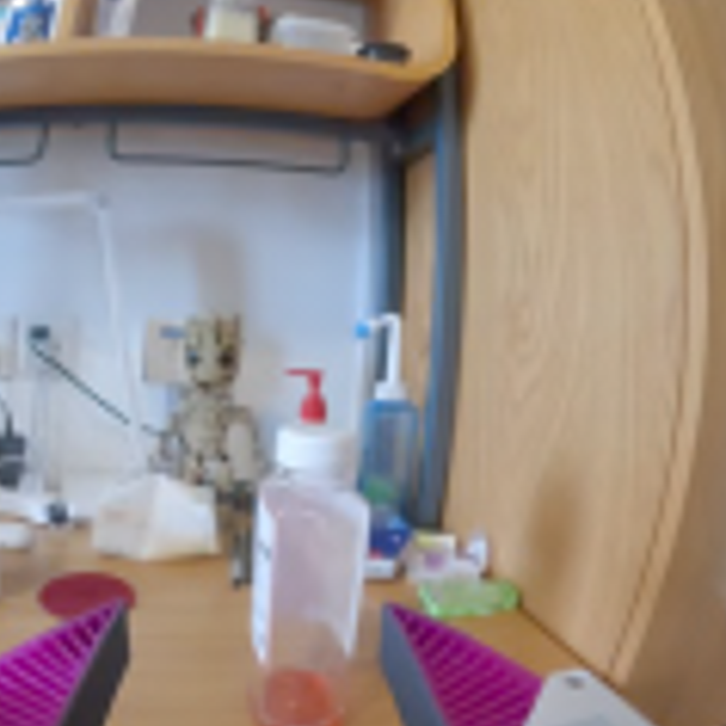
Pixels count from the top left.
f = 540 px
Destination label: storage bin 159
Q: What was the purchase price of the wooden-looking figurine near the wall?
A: The purchase price of the figurine cannot be determined from the photo.
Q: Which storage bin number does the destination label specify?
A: The destination label specifies storage bin 159.
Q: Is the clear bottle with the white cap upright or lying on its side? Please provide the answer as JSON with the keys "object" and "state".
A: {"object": "clear bottle", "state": "upright"}
Q: Next: the spot at (156, 513) or the spot at (575, 206), which is closer to the camera?
A: The spot at (575, 206)
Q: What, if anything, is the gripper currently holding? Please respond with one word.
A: Nothing
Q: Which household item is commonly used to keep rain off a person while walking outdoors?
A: An umbrella
